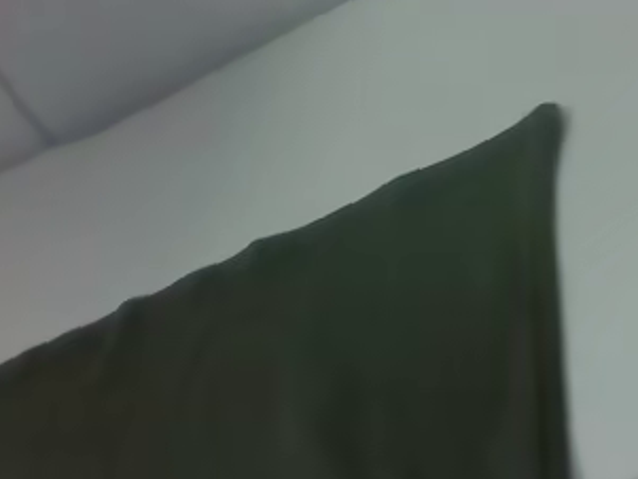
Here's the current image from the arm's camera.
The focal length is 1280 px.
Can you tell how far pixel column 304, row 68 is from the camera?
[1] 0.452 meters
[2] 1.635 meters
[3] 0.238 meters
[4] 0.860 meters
4
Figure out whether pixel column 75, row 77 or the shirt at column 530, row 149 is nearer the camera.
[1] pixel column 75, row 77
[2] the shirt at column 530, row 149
2
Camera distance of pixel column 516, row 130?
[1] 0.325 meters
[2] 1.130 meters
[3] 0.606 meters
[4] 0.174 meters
3
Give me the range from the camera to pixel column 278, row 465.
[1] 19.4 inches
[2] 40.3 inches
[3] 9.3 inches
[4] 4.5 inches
1
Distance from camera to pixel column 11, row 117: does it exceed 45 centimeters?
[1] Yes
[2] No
1
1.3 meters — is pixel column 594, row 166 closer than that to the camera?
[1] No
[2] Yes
2
